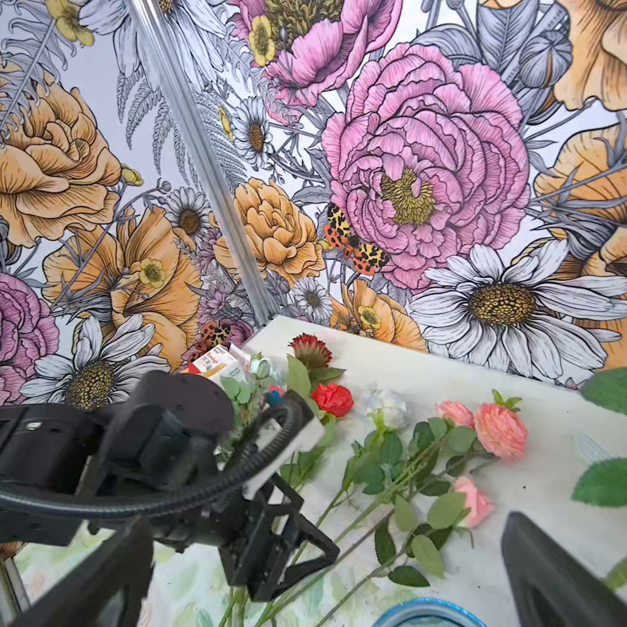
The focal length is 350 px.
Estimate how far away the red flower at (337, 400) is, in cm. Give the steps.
True span: about 7.1 cm
Edge pixels: (316, 389), (351, 408)
Span in the image = sqrt((351 - 316)^2 + (408 - 389)^2) = 40 px
Depth = focal length * true span / span in the image = 350 * 7.1 / 40 = 62.1 cm
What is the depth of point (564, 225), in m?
0.473
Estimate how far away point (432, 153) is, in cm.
52.1
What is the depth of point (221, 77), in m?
0.656
